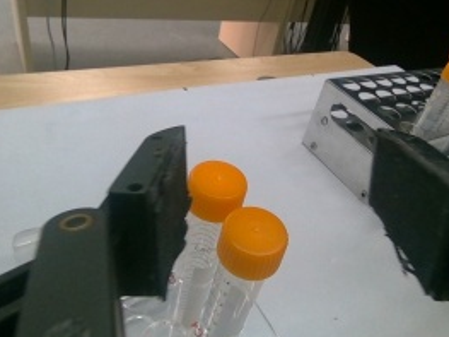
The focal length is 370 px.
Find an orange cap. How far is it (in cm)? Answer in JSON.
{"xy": [253, 233], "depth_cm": 11.2}
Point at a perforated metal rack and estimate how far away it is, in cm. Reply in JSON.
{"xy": [366, 103], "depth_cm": 31.5}
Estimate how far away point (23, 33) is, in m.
1.362
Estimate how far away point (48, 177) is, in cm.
27.4
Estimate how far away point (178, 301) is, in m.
0.144
